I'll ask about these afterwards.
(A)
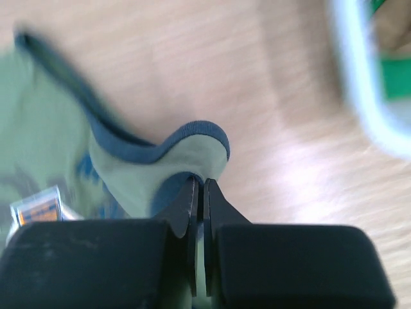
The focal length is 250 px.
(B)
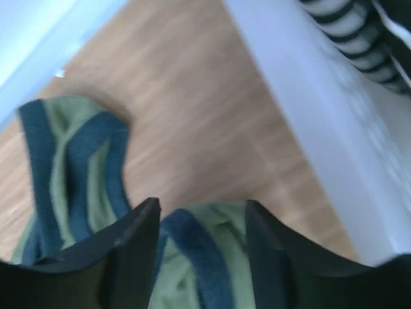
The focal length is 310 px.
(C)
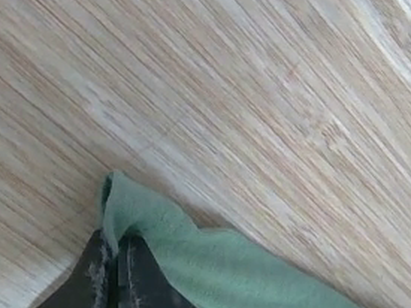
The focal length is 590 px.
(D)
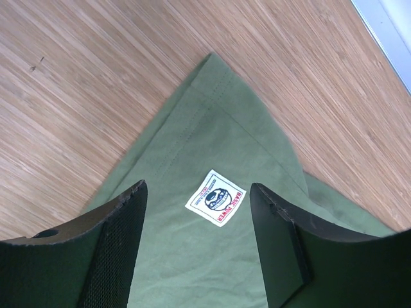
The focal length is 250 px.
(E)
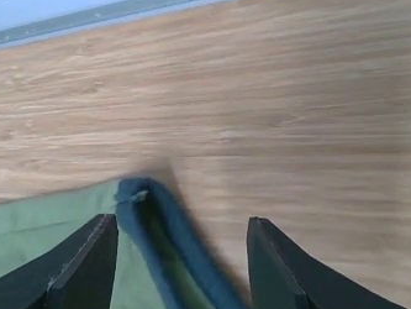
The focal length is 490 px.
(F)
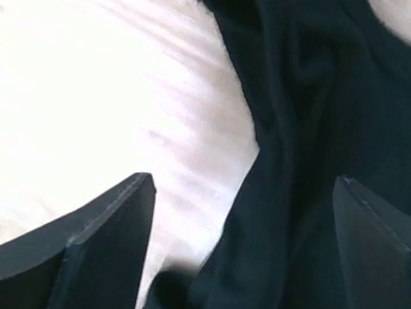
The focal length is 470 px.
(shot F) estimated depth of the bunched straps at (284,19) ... 0.18 m.
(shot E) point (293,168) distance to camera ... 0.19 m.
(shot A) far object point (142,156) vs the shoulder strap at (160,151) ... Point (142,156).
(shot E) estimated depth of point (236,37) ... 0.20 m.
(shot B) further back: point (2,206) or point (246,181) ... Point (2,206).
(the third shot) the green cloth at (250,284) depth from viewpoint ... 0.17 m.
